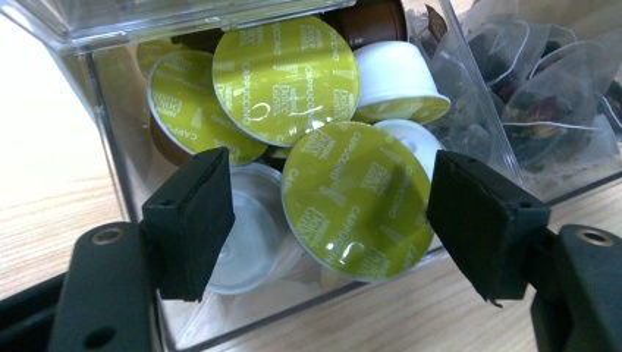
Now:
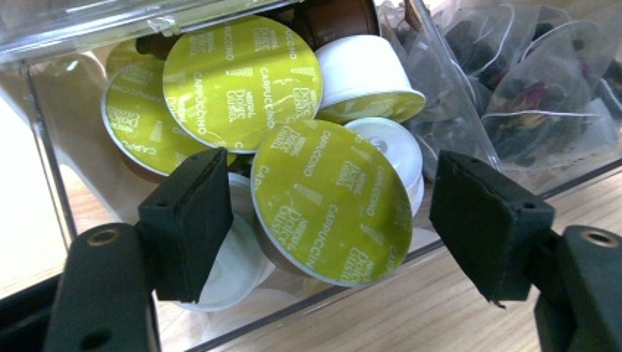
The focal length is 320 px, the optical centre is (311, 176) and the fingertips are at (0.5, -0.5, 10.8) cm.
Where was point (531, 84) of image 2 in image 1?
[544, 97]
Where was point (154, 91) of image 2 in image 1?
[195, 79]
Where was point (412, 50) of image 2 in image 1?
[434, 58]
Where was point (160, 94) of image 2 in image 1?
[204, 82]
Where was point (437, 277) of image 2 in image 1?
[444, 274]
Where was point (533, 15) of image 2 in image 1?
[544, 33]
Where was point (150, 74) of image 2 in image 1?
[188, 63]
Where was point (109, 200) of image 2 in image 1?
[144, 180]
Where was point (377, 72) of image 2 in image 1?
[408, 76]
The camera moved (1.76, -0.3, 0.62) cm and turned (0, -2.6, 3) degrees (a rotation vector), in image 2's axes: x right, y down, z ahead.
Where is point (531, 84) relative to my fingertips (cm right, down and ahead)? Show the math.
Same point in image 1: (544, 97)
Lens distortion: small
Without the rotation = (544, 97) rotated by (0, 2.6, -3) degrees = (562, 81)
Disparity in x = 562 - 531 = 31 px
Pixels from centre = 562 - 311 = 251 px
Depth = (focal length * move right - pixels from centre * move ahead) / disparity = (320 * 1.76 - 251 * 0.62) / 31 = (563.2 - 155.62) / 31 = 407.58 / 31 = 13.1 cm
Right of the camera ~ 9.2 cm
Down from the camera ~ -3.8 cm
From the fingertips = (right, down, depth) - fingertips = (9.2, -3.8, 13.1) - (0.5, -0.5, 10.8) = (8.7, -3.3, 2.3) cm
Between the fingers? no
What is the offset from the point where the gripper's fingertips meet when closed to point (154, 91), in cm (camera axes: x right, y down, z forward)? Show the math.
Same point in image 1: (195, 79)
Lens distortion: small
Without the rotation = (195, 79) rotated by (0, 2.6, -3) degrees = (206, 86)
Disparity in x = 206 - 154 = 52 px
Pixels from centre = 206 - 311 = -105 px
Depth = (focal length * move right - pixels from centre * move ahead) / disparity = (320 * 1.76 - (-105) * 0.62) / 52 = (563.2 - (-65.1)) / 52 = 628.3 / 52 = 12.1 cm
Right of the camera = (x - centre x) * depth / focal length = (154 - 311) * 12.1 / 320 = -5.9 cm
Down from the camera = (y - centre y) * depth / focal length = (91 - 176) * 12.1 / 320 = -3.2 cm
From the fingertips = (right, down, depth) - fingertips = (-5.9, -3.2, 12.1) - (0.5, -0.5, 10.8) = (-6.4, -2.7, 1.3) cm
Between the fingers? no
